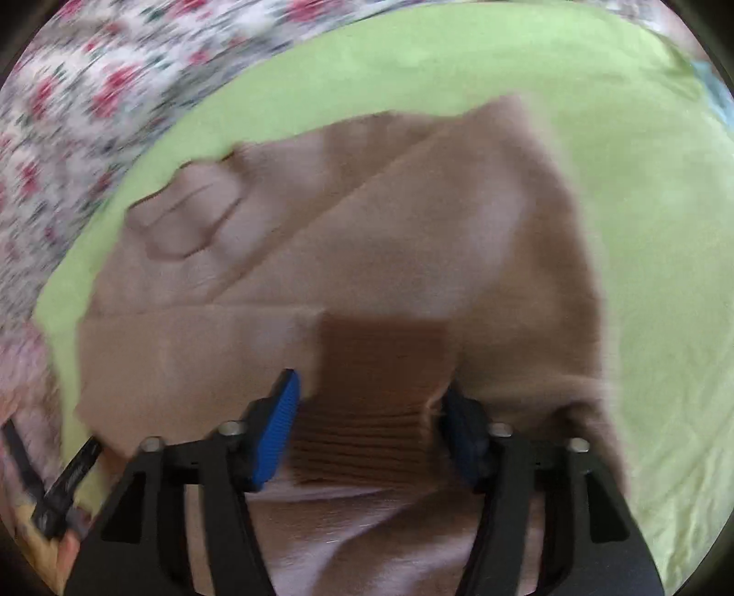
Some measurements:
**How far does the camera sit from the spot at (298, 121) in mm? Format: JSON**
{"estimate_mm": 180}

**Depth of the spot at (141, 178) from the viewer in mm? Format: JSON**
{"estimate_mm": 193}

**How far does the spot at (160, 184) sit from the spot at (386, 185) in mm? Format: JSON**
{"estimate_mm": 217}

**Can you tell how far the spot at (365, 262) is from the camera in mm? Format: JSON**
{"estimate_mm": 140}

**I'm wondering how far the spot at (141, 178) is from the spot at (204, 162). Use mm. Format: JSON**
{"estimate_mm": 90}

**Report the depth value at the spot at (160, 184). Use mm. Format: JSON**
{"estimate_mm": 196}

